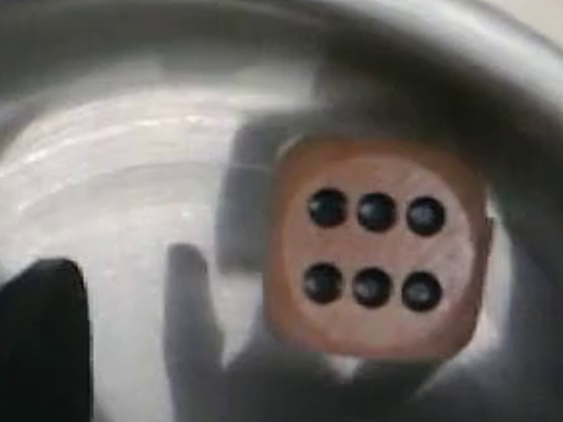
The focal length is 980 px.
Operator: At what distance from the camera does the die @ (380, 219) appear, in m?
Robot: 0.132 metres
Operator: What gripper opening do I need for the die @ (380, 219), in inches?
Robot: 1.1 inches
